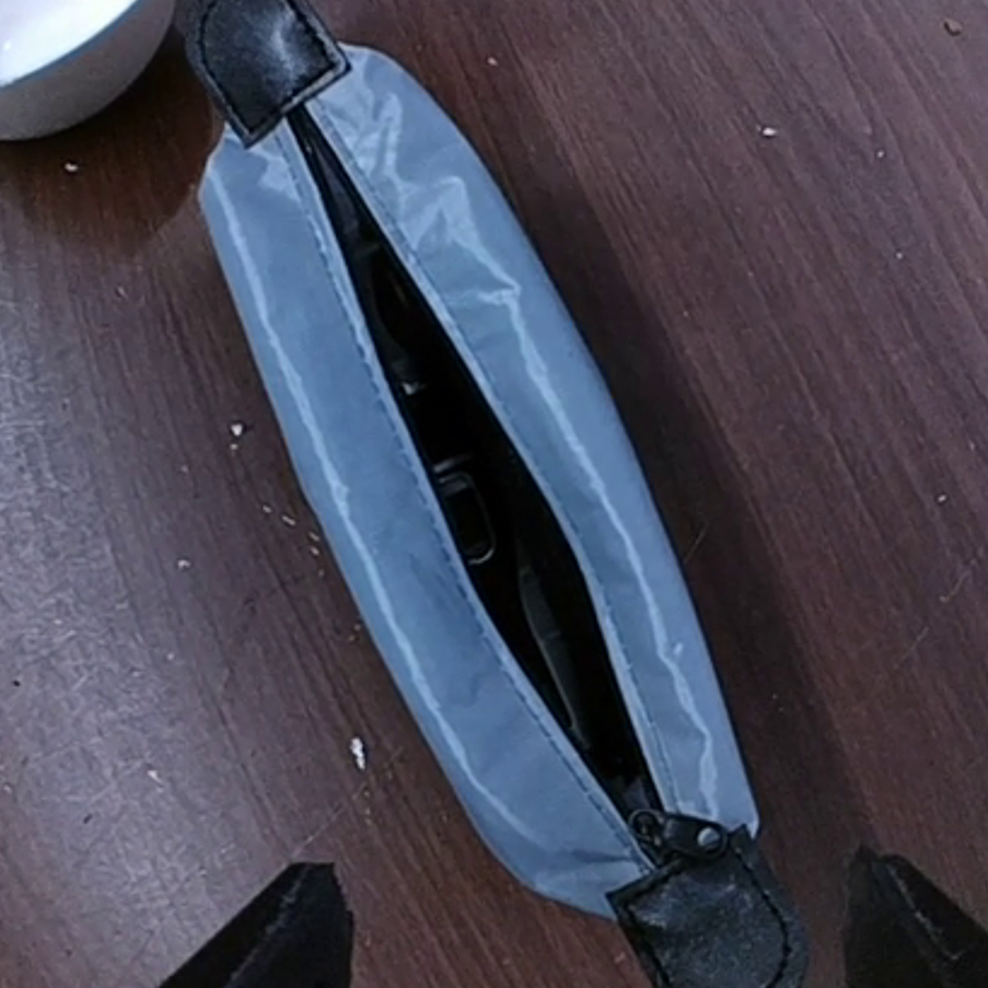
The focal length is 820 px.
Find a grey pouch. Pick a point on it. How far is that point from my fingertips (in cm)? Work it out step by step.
Where the fingertips would meet: pixel (597, 909), depth: about 9.2 cm
Grey pouch: pixel (580, 607), depth: about 16.9 cm
Ahead = object depth - fingertip depth = 16.9 - 9.2 = 7.7 cm
Right of the fingertips: about -0.2 cm
Down from the fingertips: about -2.6 cm
Straight-line distance = sqrt(ahead^2 + right^2 + down^2) = sqrt(7.7^2 + (-0.2)^2 + (-2.6)^2) = 8.1 cm
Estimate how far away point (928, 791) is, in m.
0.264
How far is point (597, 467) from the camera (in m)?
0.163
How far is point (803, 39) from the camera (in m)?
0.323
